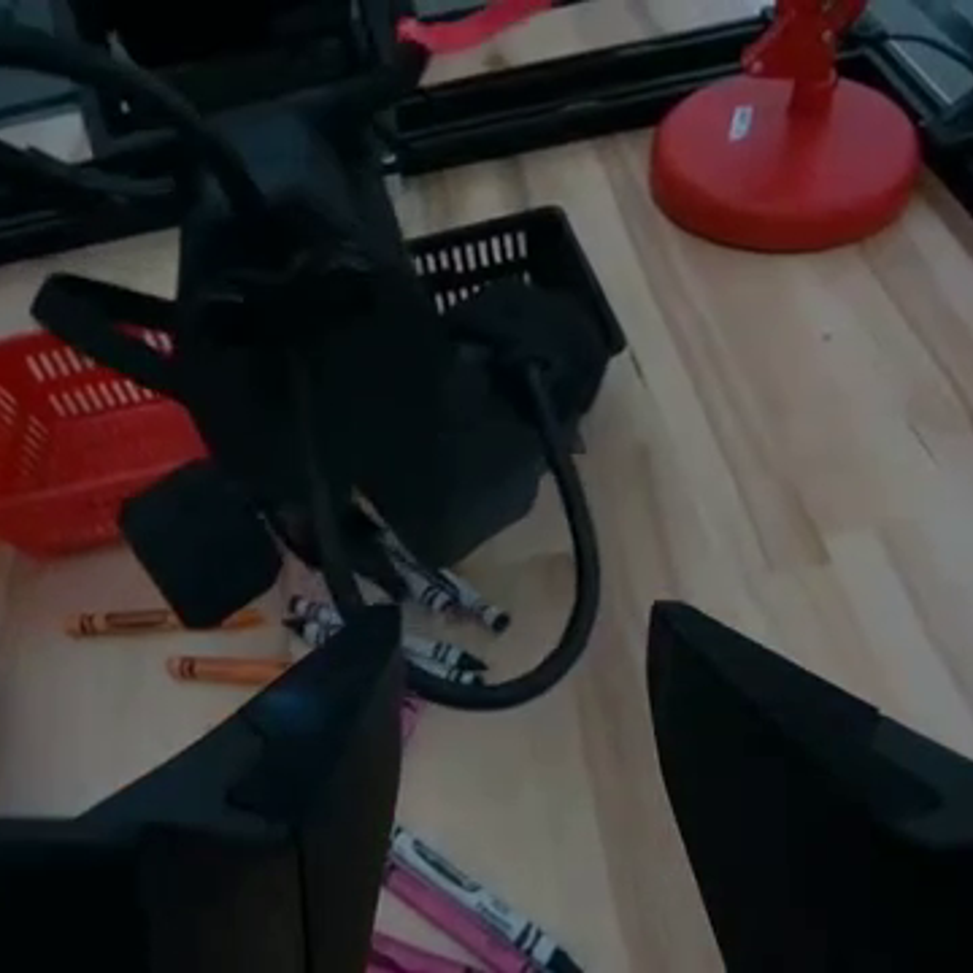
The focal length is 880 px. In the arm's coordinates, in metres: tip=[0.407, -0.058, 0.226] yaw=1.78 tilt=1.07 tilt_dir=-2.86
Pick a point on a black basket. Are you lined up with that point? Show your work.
Black basket: pixel (512, 247)
Where the gripper would land, going straight down: below the image
Gap right in the image: about -0.001 m
Gap up in the image: about 0.345 m
Image right, in the arm's axes = (cos(yaw), sin(yaw)) = (cos(1.78), sin(1.78)) = (-0.208, 0.978)
Image up, in the arm's axes = (-sin(yaw), cos(yaw)) = (-0.978, -0.208)
Move = gap right * image right + gap up * image up = -0.001 * (-0.208, 0.978) + 0.345 * (-0.978, -0.208) = (-0.337, -0.073) m
Goal = tip + move = (0.407, -0.058) + (-0.337, -0.073) = (0.070, -0.131) m
Distance to move = sqrt((-0.337)^2 + (-0.073)^2) = 0.345 m
Lined up (within 0.02 m)? 0.345 >= 0.02, so no
